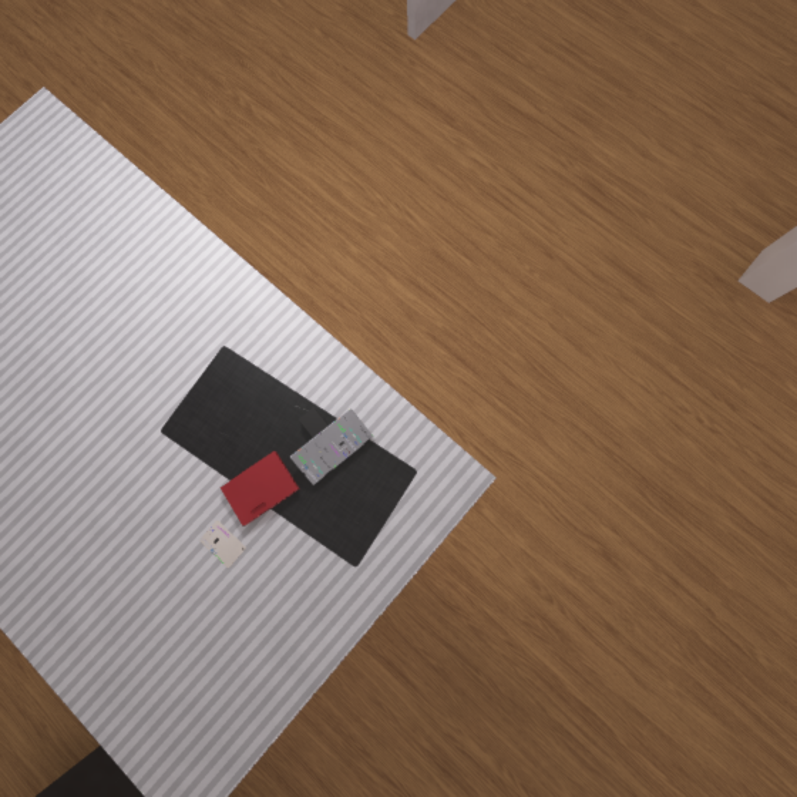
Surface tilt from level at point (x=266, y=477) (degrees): 0 degrees
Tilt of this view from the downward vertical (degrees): 12 degrees
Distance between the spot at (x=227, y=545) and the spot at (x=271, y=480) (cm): 16 centimeters
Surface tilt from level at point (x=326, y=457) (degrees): 19 degrees
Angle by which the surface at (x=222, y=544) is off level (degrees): 0 degrees
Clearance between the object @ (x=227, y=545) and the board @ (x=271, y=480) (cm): 3 centimeters
